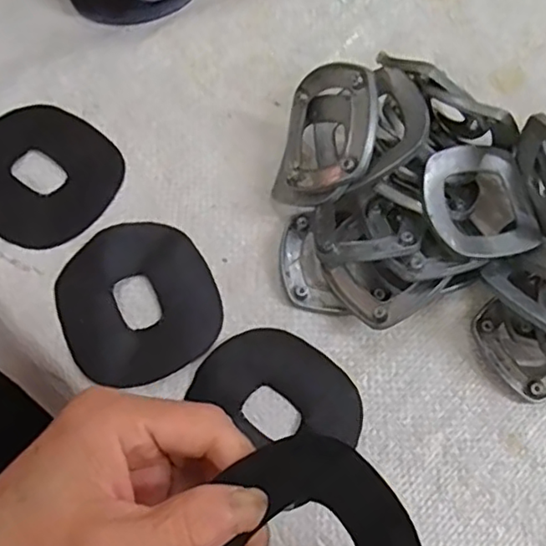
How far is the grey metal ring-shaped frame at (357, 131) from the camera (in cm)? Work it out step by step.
Edges: (333, 62), (326, 191)
Actual size ≈ 6.4 cm
Size in pixels = √((333 − 326)² + (191 − 62)²) = 129 px
Focal length ≈ 600 px
Depth = focal length × actual size ÷ size in pixels = 600 × 6.4 ÷ 129 = 29.8 cm
